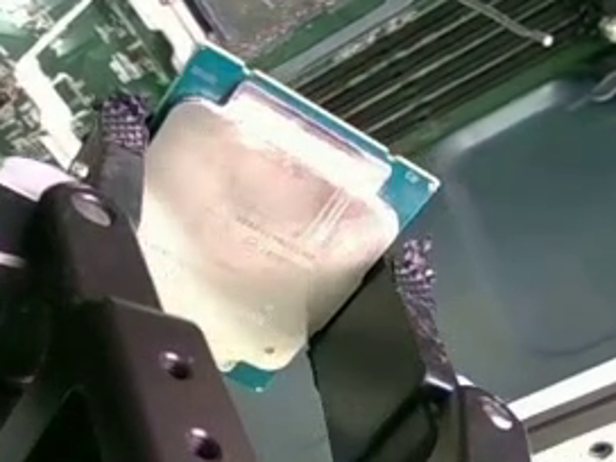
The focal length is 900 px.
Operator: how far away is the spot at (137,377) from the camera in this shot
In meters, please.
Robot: ~0.080m
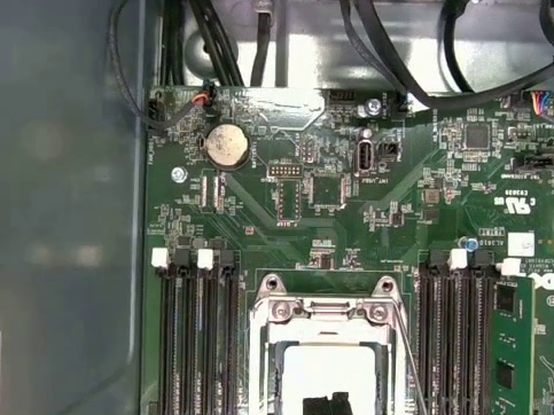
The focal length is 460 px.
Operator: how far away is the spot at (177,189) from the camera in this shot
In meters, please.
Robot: ~0.226m
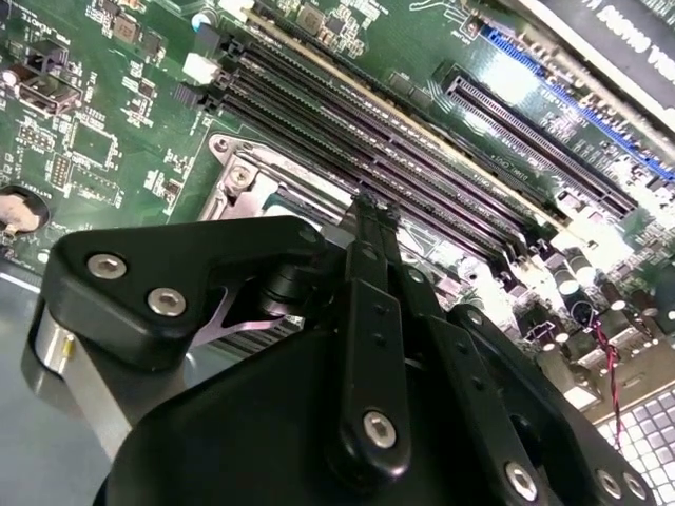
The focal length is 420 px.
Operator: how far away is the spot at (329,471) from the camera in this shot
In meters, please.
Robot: ~0.061m
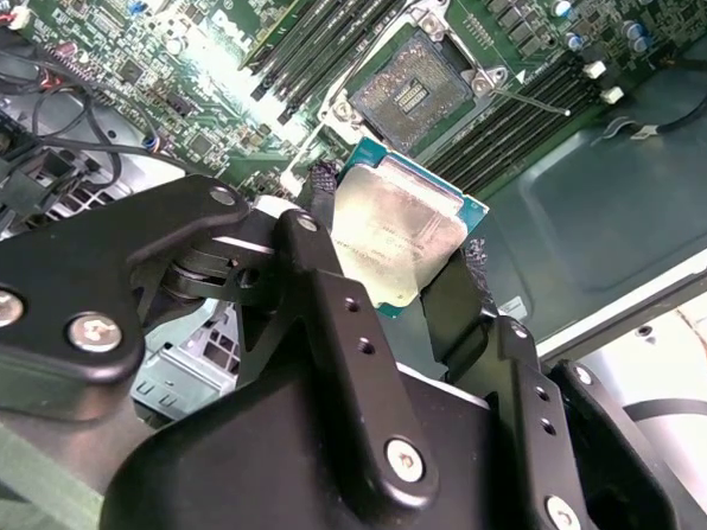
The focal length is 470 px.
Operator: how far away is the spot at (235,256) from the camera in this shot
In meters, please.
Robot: ~0.105m
